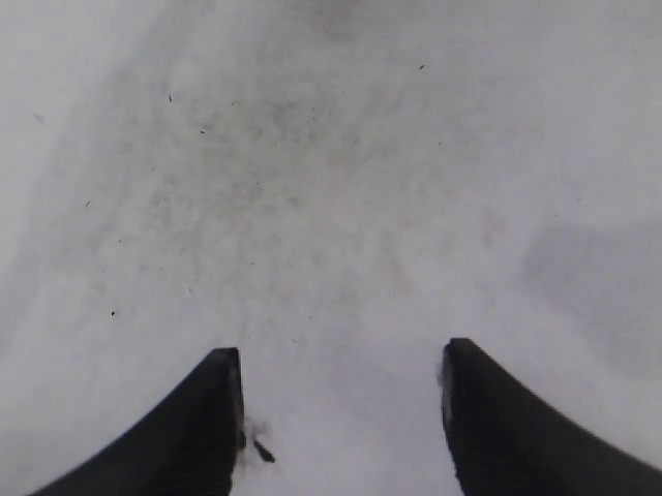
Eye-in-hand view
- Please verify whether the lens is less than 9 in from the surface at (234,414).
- Yes.
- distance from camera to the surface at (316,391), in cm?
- 25.7 cm.
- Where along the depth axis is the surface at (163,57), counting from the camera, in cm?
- 37.0 cm.
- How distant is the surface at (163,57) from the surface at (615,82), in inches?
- 11.5 in.
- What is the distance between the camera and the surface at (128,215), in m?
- 0.355 m.
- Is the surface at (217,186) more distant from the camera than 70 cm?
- No.
